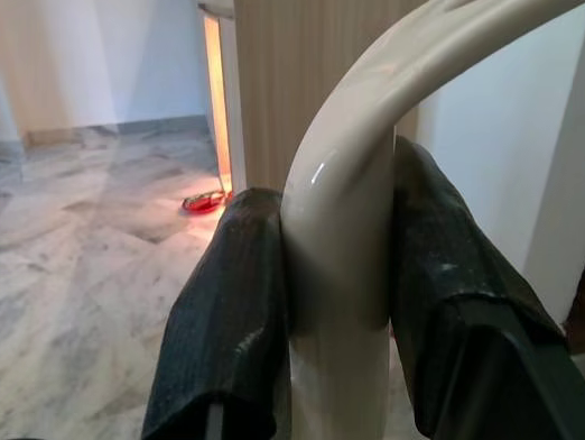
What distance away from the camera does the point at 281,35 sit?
880 millimetres

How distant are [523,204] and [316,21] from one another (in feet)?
1.686

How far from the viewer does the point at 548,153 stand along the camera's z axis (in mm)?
719

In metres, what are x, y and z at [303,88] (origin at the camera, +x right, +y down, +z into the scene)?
(0.022, -0.275, 0.938)

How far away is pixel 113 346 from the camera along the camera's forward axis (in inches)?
42.53

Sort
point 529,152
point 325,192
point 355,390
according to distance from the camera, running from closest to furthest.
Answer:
point 325,192, point 355,390, point 529,152

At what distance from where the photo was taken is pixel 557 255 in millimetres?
790

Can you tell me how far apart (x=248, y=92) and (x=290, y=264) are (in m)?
0.889

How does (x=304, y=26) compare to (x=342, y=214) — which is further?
(x=304, y=26)

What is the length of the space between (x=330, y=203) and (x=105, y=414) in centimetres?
100.5

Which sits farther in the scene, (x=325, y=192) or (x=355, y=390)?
(x=355, y=390)

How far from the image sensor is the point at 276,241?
71mm

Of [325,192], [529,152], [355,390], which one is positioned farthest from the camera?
[529,152]

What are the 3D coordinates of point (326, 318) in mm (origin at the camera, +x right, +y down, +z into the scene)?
(6, 17, 80)

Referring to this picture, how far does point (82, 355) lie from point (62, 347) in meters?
0.066

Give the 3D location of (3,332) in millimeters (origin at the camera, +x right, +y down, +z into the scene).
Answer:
(-727, 283, 1136)

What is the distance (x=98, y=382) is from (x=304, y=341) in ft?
3.436

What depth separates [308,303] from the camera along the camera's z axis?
0.259 ft

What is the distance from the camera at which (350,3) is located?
87.9 cm

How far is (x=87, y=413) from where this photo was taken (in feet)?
3.000

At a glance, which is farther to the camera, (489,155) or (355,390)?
(489,155)

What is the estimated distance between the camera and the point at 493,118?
0.803 m

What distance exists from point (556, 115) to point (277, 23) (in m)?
0.517
